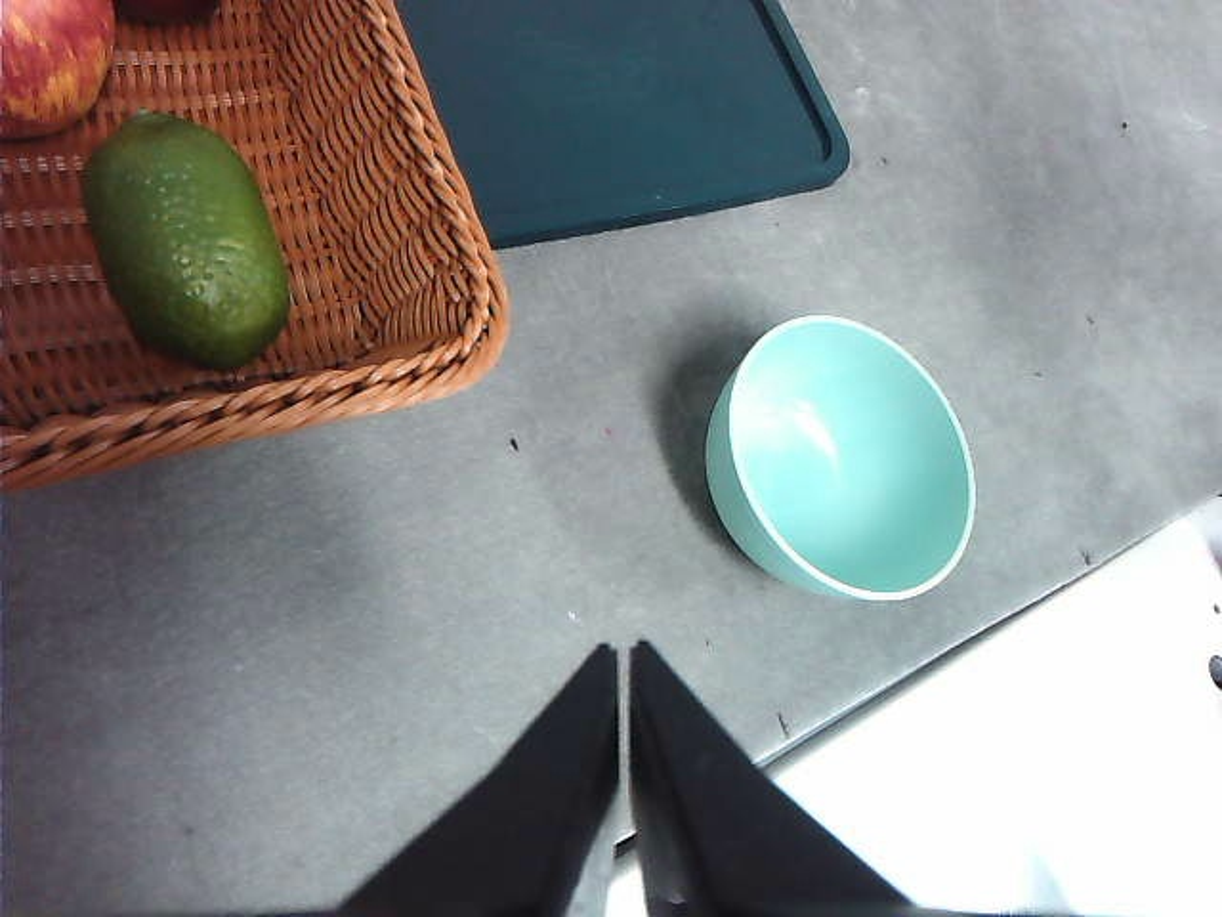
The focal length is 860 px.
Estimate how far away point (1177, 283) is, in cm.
59.5
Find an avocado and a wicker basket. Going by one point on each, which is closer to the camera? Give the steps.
Avocado: at (184, 237), depth: about 25.6 cm
Wicker basket: at (411, 230), depth: about 31.0 cm
Depths: 25.6 < 31.0
Answer: avocado
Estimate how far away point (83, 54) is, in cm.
26.8
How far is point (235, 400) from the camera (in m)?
0.249
